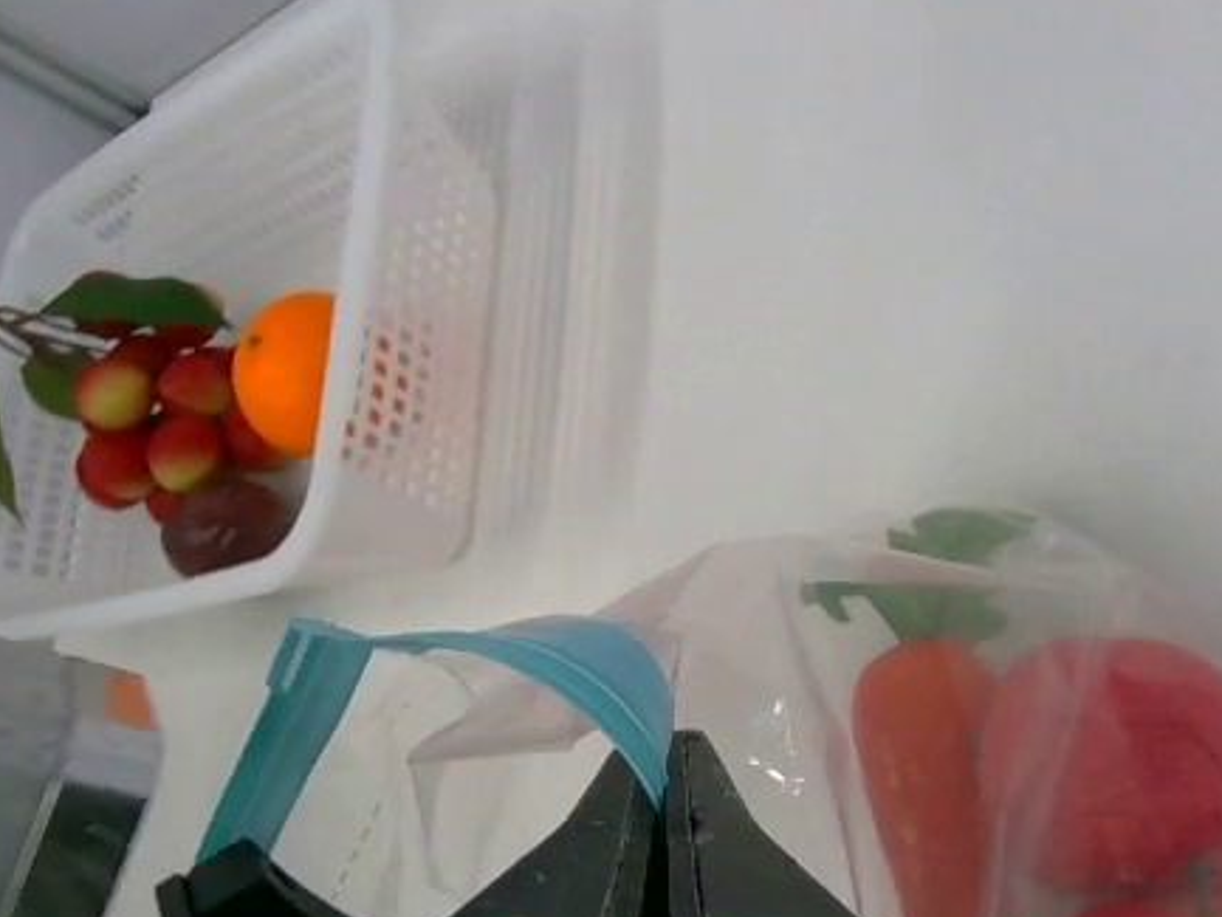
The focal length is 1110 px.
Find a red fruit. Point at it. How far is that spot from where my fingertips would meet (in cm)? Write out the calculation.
Where the fingertips would meet: pixel (663, 755), depth ≈ 14.9 cm
Red fruit: pixel (1121, 751), depth ≈ 26.8 cm
Forward = object depth - fingertip depth = 26.8 - 14.9 = 11.9 cm
Right of the fingertips ≈ 10.9 cm
Down from the fingertips ≈ 1.6 cm
Total distance = sqrt(forward^2 + right^2 + down^2) = sqrt(11.9^2 + 10.9^2 + 1.6^2) = 16.2 cm
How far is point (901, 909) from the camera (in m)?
0.283
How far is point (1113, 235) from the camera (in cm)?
34.6
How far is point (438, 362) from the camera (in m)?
0.478
